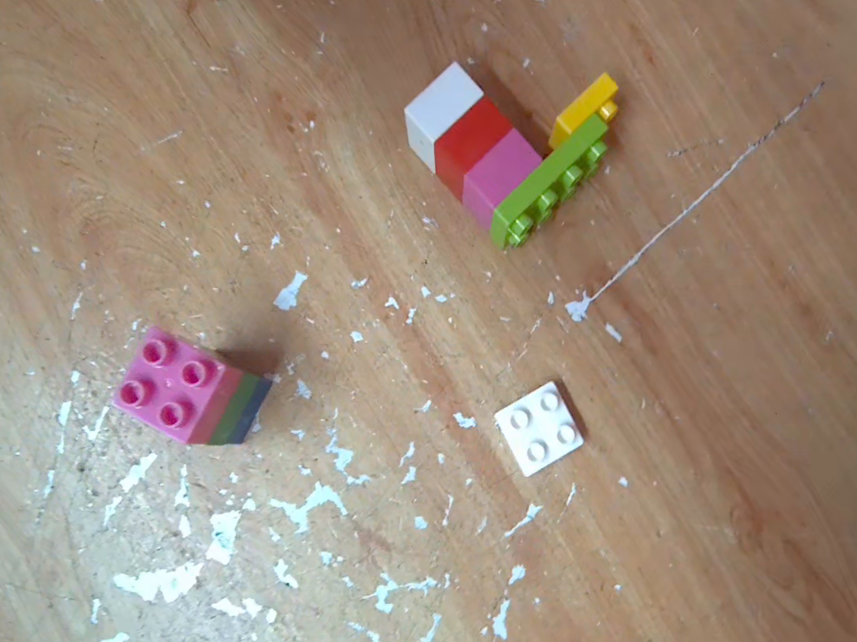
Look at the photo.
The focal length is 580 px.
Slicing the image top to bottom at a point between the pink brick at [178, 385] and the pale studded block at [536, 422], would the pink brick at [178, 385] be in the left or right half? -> left
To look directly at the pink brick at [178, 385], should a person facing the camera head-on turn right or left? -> right
